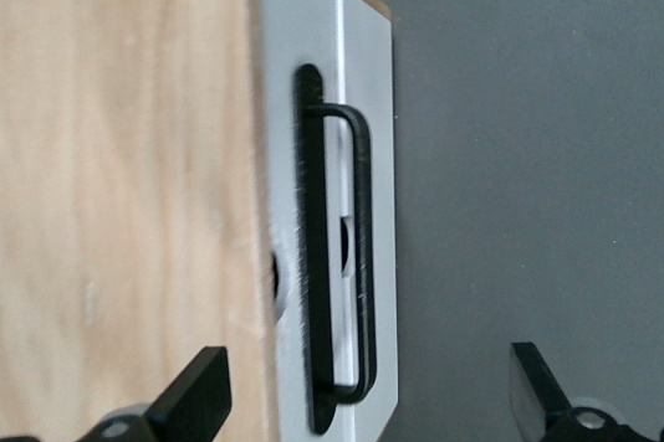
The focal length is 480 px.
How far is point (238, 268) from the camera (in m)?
0.216
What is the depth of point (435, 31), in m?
0.389
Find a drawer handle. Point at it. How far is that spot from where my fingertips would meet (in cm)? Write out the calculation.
Where the fingertips would meet: at (371, 375), depth ≈ 16.4 cm
Drawer handle: at (330, 394), depth ≈ 27.1 cm
Ahead = object depth - fingertip depth = 27.1 - 16.4 = 10.7 cm
Right of the fingertips ≈ -3.0 cm
Down from the fingertips ≈ 5.1 cm
Straight-line distance = √(ahead² + right² + down²) = √(10.7² + (-3.0)² + 5.1²) = 12.2 cm
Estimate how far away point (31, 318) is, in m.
0.257
